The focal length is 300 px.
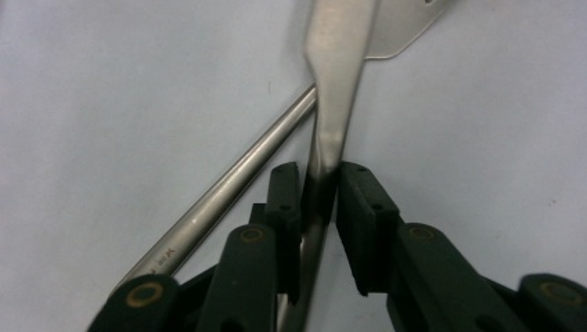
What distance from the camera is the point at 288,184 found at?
84mm

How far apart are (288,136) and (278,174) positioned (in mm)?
19

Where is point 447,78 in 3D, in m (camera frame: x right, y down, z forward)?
(0.052, -0.030, 0.101)

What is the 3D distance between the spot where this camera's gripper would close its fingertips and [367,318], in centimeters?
5.6

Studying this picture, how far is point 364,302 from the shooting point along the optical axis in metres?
0.116

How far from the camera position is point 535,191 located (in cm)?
10.8

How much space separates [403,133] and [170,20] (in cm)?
8.8

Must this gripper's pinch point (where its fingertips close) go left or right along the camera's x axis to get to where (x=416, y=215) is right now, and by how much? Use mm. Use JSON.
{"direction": "right", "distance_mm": 35}

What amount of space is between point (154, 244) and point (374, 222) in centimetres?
8.7

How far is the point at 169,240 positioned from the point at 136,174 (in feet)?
0.088

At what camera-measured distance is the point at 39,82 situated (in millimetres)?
104

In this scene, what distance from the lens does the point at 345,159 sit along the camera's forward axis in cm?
10.0

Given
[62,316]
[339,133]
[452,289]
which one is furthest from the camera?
[62,316]

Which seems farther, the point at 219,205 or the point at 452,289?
the point at 219,205

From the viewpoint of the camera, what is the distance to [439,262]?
2.03 inches

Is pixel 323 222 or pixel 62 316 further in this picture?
pixel 62 316

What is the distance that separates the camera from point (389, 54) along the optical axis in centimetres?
9.9

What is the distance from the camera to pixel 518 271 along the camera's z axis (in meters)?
0.113

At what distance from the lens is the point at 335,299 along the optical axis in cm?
11.5

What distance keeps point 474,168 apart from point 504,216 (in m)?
0.022

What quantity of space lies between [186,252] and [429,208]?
9.1cm

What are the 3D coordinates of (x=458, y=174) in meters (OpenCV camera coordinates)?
(0.059, 0.003, 0.107)

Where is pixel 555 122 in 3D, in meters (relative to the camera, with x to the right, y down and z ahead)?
(0.091, -0.015, 0.103)

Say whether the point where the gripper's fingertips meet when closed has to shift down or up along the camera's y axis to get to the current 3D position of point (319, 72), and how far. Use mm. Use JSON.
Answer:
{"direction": "up", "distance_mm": 36}

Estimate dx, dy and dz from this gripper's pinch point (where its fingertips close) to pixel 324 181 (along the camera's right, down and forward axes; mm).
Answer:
(0, -3, -18)

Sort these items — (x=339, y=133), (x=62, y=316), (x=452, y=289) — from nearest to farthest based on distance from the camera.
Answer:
(x=452, y=289) → (x=339, y=133) → (x=62, y=316)

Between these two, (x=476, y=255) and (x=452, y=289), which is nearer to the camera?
(x=452, y=289)
